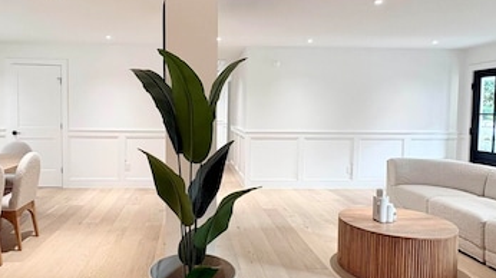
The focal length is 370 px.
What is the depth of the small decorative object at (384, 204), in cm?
294.9
